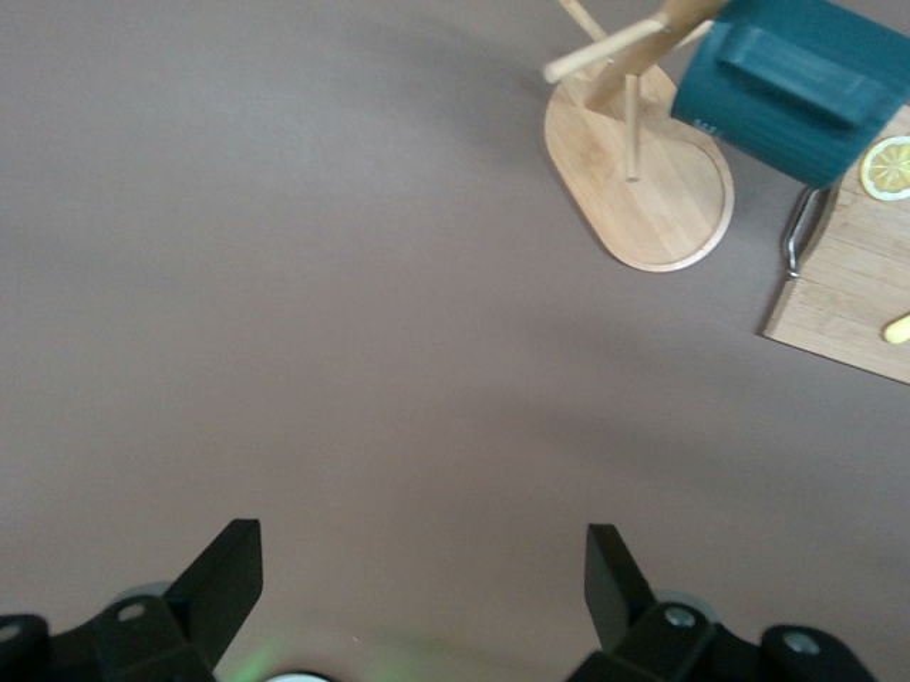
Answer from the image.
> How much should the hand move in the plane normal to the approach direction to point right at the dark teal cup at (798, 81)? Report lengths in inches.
6.8 inches right and 7.1 inches up
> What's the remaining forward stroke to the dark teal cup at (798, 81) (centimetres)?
11.4 centimetres
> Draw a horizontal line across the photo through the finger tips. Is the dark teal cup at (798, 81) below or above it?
above
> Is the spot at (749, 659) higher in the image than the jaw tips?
no
